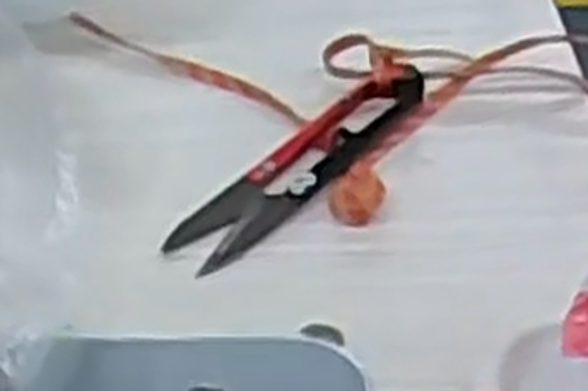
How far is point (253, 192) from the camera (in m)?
0.393
